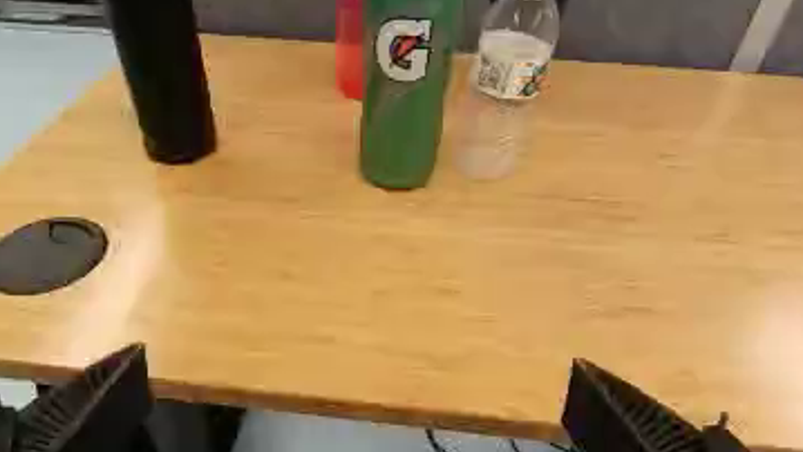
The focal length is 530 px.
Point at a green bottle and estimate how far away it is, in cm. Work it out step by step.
Location: (401, 124)
Endpoints: (364, 55), (451, 56)
Apparent span = √((451 - 364)² + (56 - 55)²) = 87 px
Actual span ≈ 7.0 cm
Distance = focal length · actual span / apparent span = 530 · 7.0 / 87 = 42.6 cm
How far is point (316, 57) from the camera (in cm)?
73.8
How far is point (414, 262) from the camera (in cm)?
42.4
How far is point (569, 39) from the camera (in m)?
0.778
